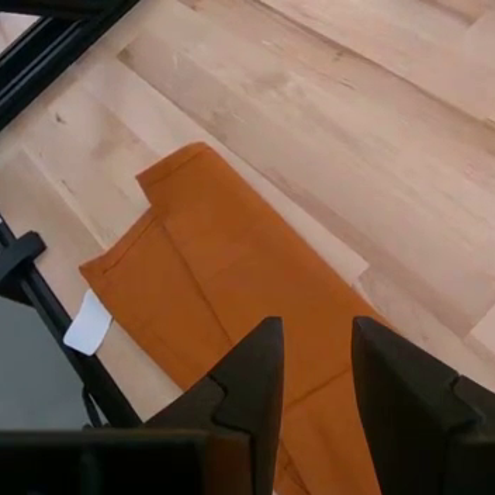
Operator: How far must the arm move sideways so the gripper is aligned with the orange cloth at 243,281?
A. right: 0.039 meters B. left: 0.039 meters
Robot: B. left: 0.039 meters
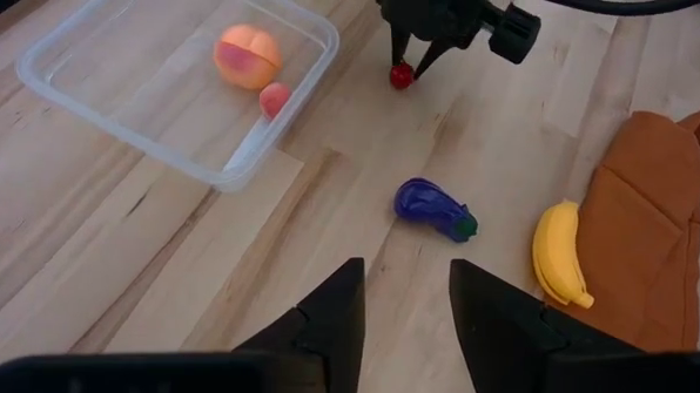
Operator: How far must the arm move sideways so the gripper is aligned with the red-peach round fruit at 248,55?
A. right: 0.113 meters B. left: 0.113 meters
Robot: B. left: 0.113 meters
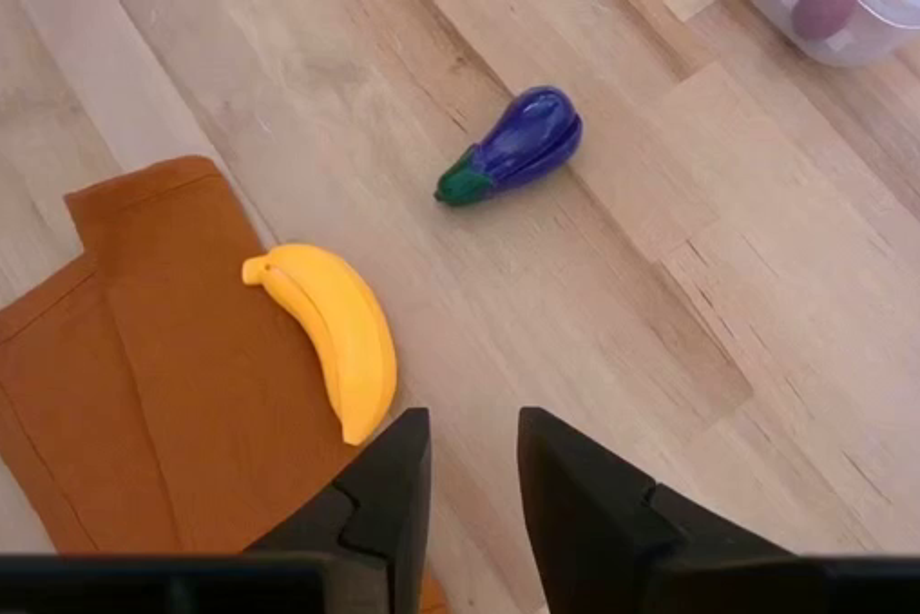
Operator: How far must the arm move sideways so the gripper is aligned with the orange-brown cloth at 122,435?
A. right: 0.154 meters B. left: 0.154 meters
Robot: B. left: 0.154 meters
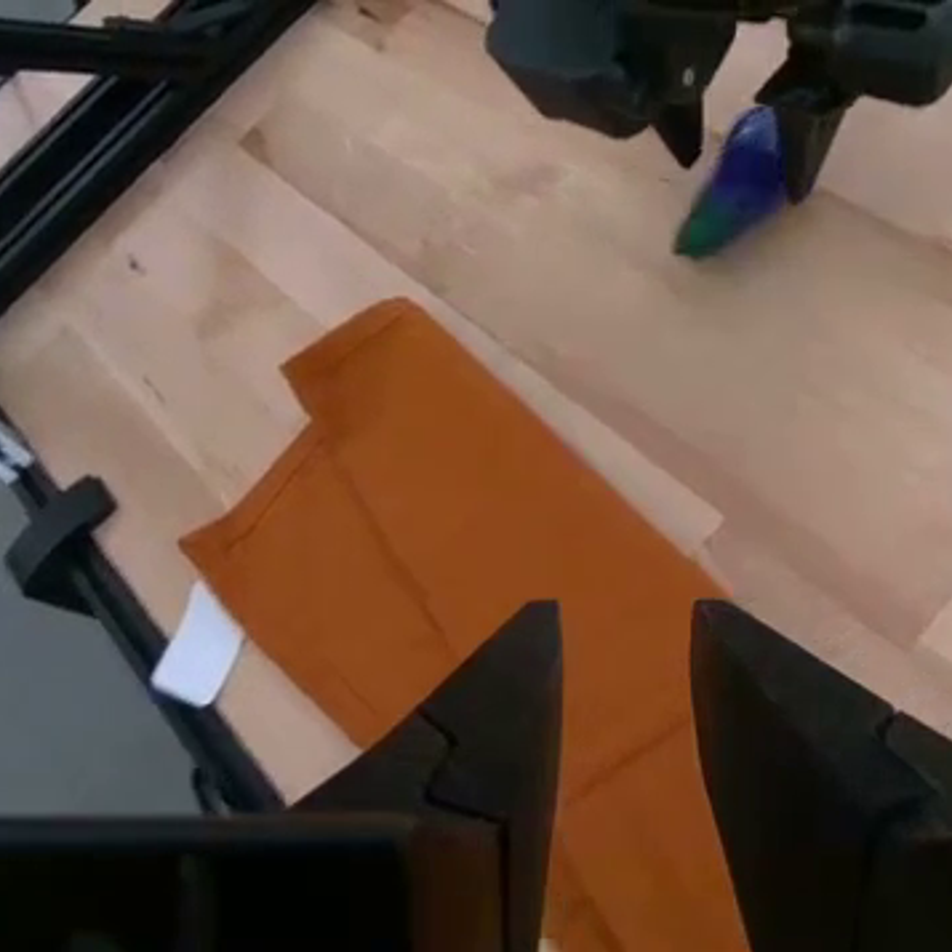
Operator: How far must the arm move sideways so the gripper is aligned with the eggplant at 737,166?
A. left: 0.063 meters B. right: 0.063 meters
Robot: B. right: 0.063 meters
